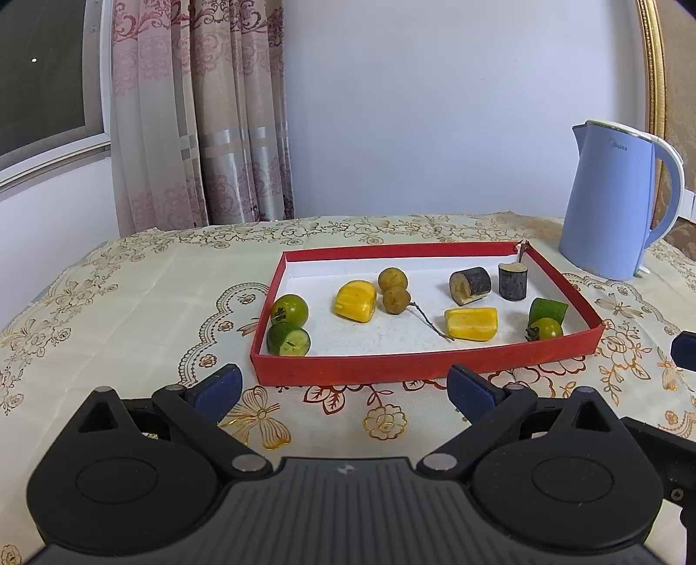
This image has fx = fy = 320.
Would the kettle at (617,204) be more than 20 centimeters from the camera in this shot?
Yes
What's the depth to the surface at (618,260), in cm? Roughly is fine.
36 centimeters
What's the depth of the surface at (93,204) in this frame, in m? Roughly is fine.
0.69 meters
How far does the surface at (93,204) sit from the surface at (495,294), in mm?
983 millimeters
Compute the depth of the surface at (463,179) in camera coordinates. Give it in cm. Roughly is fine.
105 centimeters
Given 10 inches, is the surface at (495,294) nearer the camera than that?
No
